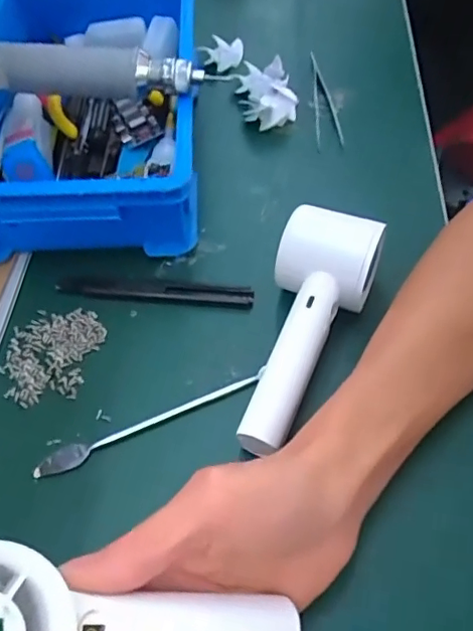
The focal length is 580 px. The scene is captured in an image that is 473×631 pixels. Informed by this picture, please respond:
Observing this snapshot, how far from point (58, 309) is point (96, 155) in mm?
119

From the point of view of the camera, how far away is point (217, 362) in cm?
35.9

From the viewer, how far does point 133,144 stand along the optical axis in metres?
0.414

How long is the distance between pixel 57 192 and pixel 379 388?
0.220m

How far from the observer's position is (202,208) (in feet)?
1.404

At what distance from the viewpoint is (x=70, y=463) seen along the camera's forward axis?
12.78 inches

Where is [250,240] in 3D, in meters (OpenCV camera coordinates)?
(0.010, -0.054, 0.410)

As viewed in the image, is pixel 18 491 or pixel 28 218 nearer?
pixel 18 491

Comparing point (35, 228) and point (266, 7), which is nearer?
point (35, 228)

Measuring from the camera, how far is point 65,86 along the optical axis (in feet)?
1.274

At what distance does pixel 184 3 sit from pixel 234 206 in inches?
8.07

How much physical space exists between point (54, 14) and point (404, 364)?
0.426m

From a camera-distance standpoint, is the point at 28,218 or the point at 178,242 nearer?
the point at 28,218

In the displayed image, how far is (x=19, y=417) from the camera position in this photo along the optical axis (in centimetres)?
34.2

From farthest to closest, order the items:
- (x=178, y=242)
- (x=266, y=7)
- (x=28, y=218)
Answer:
(x=266, y=7), (x=178, y=242), (x=28, y=218)

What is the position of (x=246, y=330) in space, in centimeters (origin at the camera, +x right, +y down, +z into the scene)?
(0.6, 0.9, 36.9)

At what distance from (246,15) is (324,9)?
0.277 ft

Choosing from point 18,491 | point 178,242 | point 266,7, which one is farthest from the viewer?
point 266,7

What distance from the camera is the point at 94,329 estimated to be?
373 mm

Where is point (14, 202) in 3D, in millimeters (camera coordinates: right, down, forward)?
(-138, -70, 355)

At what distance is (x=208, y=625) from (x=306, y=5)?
593 millimetres

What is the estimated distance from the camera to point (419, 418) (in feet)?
0.948

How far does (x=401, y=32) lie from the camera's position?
0.600 metres
